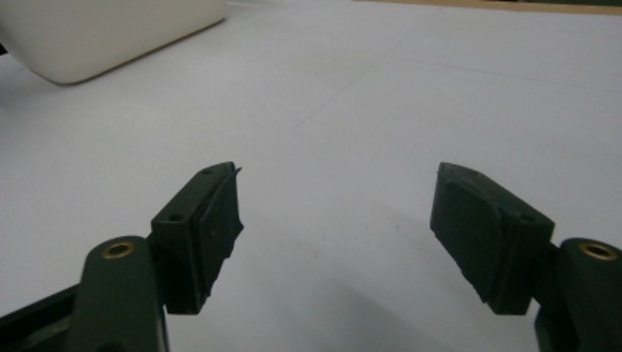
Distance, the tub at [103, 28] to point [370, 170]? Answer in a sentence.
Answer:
The actual distance between the tub at [103, 28] and point [370, 170] is close to 32.2 cm.
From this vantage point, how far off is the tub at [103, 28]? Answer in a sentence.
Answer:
The tub at [103, 28] has a depth from the camera of 32.6 cm.
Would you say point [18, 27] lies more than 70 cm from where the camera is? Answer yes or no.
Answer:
No.
